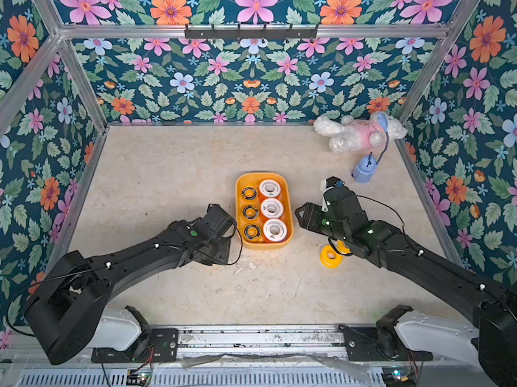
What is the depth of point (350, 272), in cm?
86.6
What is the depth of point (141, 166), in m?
1.116
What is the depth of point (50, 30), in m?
0.928
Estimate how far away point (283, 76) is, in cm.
109.9
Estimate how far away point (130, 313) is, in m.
0.661
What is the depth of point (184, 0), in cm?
88.7
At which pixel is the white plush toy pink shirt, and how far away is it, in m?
(346, 134), 1.057 m
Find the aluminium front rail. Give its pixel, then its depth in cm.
(198, 345), 76.6 cm
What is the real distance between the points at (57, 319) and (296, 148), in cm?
90.5
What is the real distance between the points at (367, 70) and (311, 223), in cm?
62.7
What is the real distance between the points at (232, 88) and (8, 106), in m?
0.676
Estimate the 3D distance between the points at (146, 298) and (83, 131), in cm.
65.5
